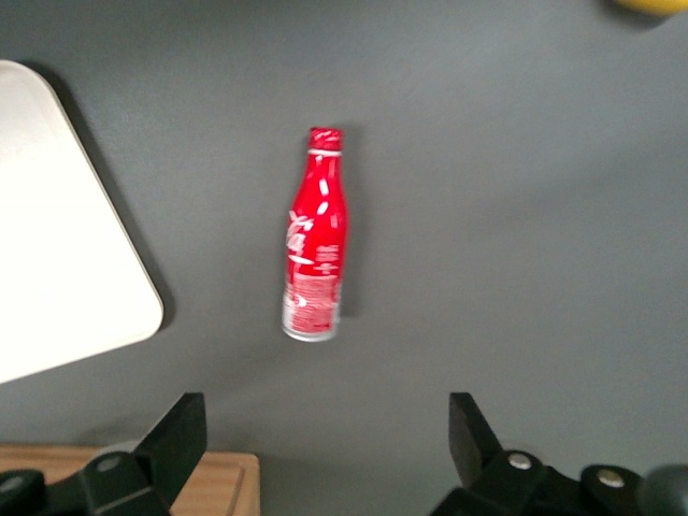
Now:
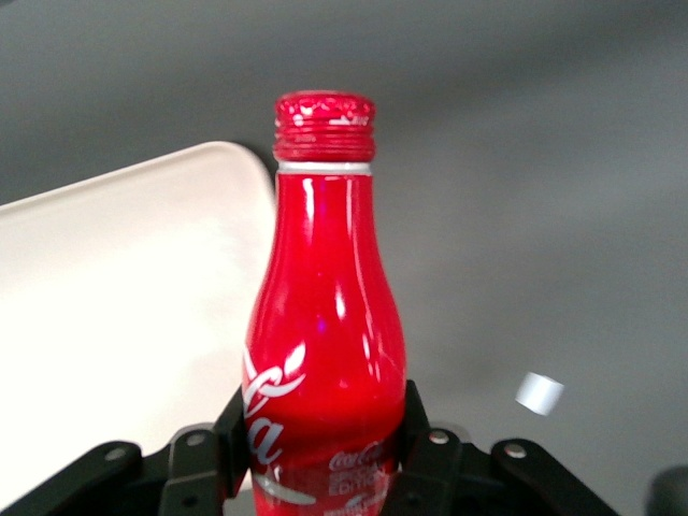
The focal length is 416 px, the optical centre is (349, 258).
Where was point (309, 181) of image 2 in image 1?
moved
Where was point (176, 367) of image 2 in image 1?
[5, 259]
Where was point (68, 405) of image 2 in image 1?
out of view
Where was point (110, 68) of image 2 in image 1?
out of view
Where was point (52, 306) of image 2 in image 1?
out of view
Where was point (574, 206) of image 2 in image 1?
[316, 105]
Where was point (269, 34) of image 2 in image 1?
out of view
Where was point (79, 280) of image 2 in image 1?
out of view
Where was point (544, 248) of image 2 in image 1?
[296, 143]
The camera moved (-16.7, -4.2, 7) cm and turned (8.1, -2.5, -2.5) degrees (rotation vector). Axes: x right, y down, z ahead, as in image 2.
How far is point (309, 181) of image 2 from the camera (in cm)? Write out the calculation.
Same point in image 1: it moved, so can't triangulate
Depth: about 10.2 cm
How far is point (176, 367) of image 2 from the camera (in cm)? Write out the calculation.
Same point in image 1: (5, 259)
Lens distortion: small
Without the rotation = (5, 259) rotated by (-8.1, 2.5, 2.5) degrees = (31, 303)
Shift in x = 31 - 176 = -145 px
Pixels from centre = 31 - 349 = -318 px
Depth = (focal length * move right - pixels from centre * move ahead) / shift = (416 * (-16.7) - (-318) * 7) / (-145) = (-6947.2 - (-2226)) / (-145) = -4721.2 / (-145) = 32.6 cm
